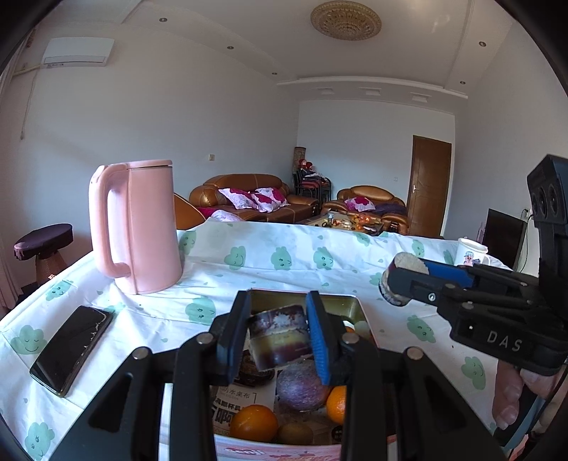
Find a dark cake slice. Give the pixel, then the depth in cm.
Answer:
(279, 335), 9.9 cm

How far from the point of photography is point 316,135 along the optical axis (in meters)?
4.442

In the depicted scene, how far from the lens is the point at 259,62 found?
2.672 meters

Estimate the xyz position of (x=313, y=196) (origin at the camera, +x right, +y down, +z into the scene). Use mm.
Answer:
(710, -928, 4233)

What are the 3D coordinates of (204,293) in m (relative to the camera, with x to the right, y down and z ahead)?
(-0.116, 0.080, 0.323)

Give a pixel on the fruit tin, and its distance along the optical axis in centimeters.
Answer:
(361, 312), 24.4 centimeters

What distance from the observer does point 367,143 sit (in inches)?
155.10

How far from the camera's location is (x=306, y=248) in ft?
1.587

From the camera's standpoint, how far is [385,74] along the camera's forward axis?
8.203ft

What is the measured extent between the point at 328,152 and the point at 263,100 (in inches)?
72.68

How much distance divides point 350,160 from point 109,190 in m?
4.679

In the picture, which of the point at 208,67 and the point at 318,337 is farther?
the point at 208,67

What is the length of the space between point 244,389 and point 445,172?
4880 mm

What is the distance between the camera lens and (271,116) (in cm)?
367.5

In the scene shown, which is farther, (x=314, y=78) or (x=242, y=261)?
(x=314, y=78)

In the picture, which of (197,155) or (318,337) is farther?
(197,155)

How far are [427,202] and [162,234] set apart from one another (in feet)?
15.375

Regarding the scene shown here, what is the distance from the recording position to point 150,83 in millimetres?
1644

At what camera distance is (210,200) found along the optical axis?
2.497 m
